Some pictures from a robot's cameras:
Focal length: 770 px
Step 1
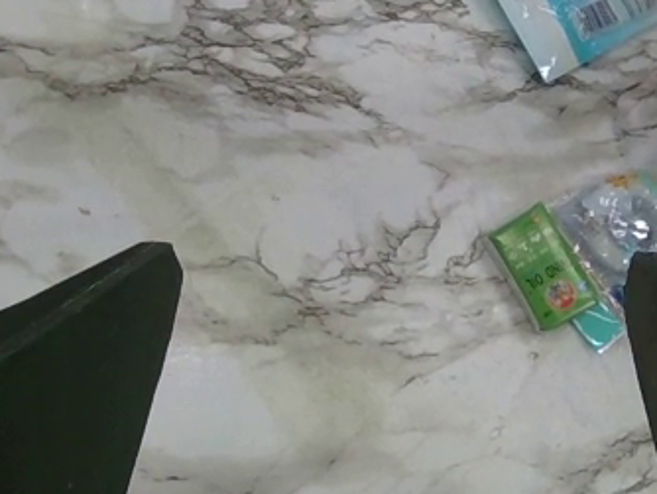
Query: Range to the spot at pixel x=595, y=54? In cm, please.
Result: 43.3 cm
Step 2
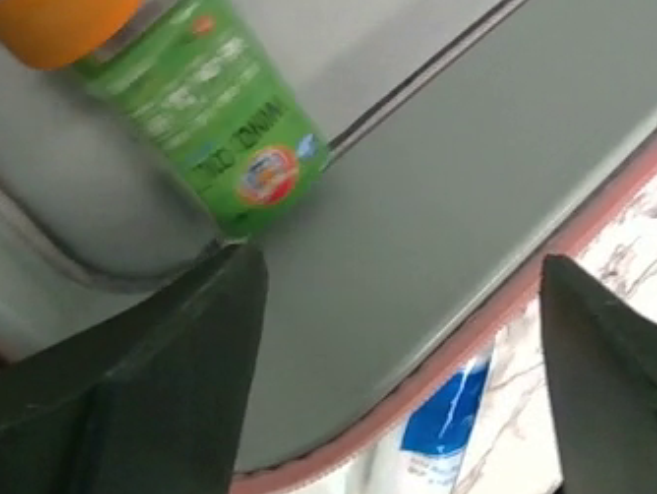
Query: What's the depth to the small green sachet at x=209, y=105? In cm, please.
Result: 17.1 cm
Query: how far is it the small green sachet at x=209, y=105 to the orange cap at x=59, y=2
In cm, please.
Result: 4.5 cm
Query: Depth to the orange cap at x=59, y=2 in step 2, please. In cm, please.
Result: 13.1 cm
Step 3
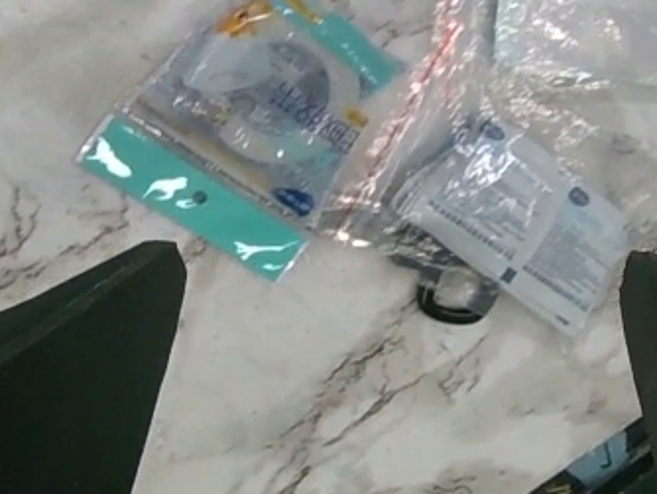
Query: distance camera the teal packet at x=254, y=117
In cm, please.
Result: 25.0 cm
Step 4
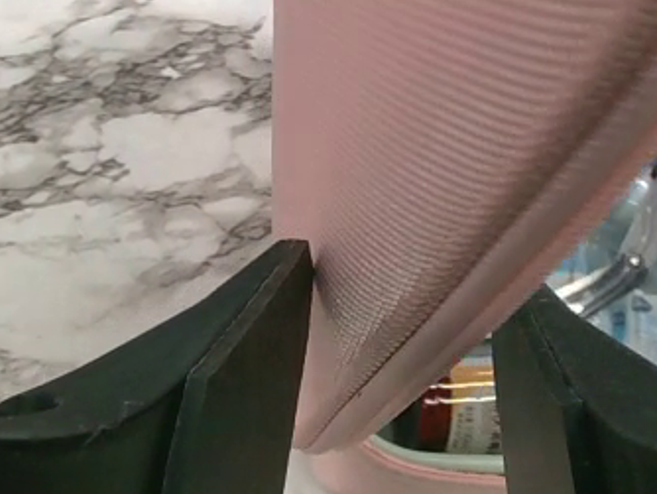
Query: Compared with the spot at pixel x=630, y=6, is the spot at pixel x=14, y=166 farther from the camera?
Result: yep
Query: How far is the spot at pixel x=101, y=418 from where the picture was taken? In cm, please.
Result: 7.4 cm
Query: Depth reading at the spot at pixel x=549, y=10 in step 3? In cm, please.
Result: 27.4 cm
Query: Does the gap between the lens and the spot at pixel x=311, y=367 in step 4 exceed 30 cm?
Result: nope
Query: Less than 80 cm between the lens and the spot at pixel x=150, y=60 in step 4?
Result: yep
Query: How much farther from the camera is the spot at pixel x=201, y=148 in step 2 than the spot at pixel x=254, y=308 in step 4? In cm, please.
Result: 6.3 cm
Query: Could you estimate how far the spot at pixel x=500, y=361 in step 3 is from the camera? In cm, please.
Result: 31.9 cm
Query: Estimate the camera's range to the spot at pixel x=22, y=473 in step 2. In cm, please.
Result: 6.7 cm
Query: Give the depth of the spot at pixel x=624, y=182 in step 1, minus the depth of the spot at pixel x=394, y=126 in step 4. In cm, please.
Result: 28.7 cm
